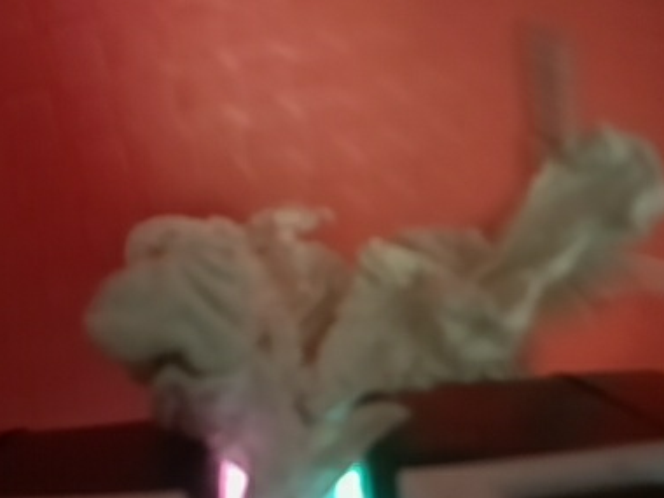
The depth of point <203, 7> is 8.2cm.
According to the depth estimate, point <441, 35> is 9.0cm from the camera.
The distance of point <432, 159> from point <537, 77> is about 2.2cm.
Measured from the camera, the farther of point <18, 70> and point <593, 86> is point <593, 86>.
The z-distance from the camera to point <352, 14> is 8.6cm.
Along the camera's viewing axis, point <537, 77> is 9.6cm out.
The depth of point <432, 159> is 9.4cm.
